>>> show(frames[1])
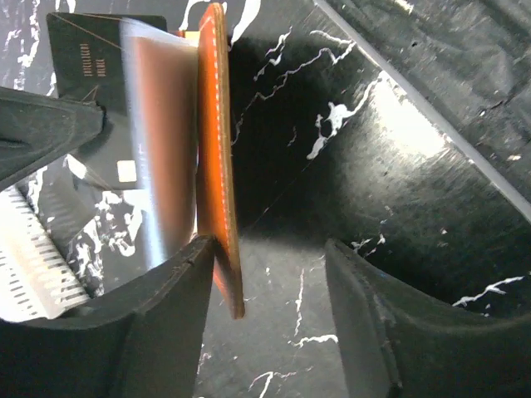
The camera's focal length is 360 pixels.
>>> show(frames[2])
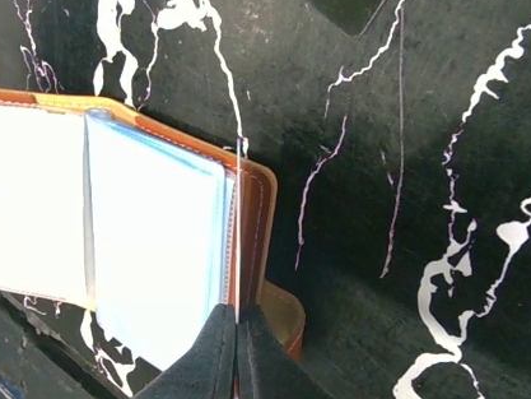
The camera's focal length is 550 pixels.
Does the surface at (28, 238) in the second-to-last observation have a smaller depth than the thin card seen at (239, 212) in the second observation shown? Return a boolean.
false
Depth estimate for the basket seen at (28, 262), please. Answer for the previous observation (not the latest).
320 mm
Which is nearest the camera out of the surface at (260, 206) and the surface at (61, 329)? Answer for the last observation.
the surface at (260, 206)
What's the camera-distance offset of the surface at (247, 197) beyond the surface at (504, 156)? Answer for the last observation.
35 mm
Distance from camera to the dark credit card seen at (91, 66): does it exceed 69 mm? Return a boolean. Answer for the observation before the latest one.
true
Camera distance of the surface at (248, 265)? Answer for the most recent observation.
174 mm
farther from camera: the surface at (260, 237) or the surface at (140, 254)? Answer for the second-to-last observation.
the surface at (140, 254)
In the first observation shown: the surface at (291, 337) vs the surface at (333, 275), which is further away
the surface at (291, 337)
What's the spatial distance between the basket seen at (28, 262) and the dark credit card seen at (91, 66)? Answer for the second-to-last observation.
229 mm
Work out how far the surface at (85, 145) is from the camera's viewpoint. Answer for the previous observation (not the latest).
182 mm
